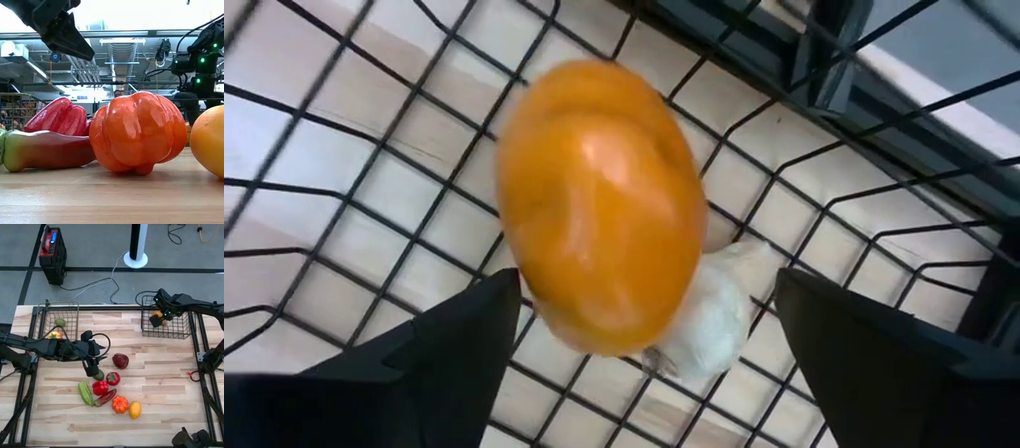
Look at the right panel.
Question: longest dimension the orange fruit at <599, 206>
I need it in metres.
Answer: 0.082 m

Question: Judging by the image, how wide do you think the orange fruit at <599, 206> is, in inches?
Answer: 2.2 in

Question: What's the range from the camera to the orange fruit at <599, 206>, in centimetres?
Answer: 9.5 cm

